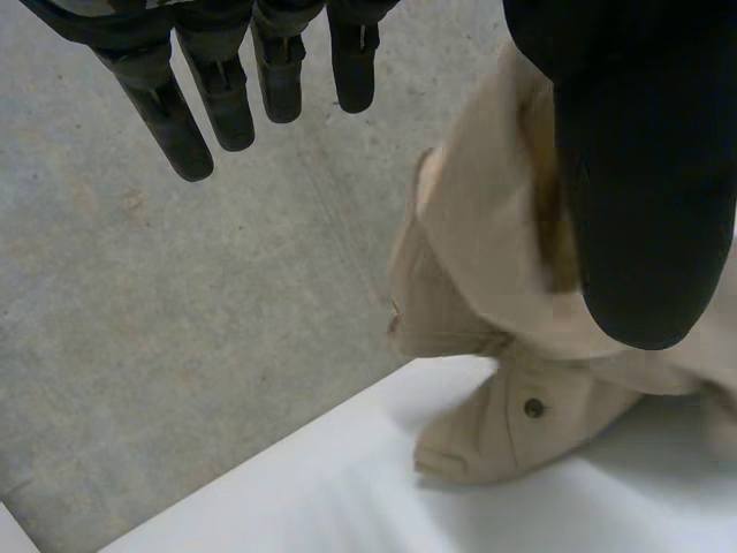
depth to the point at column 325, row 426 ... 67.5cm
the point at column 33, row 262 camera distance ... 57.6cm
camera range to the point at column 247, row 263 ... 66.4cm
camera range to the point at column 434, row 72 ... 73.8cm
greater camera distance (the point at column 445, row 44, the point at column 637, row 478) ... the point at column 445, row 44
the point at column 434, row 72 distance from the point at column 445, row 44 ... 5.0cm
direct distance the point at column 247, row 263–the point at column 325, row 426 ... 27.0cm
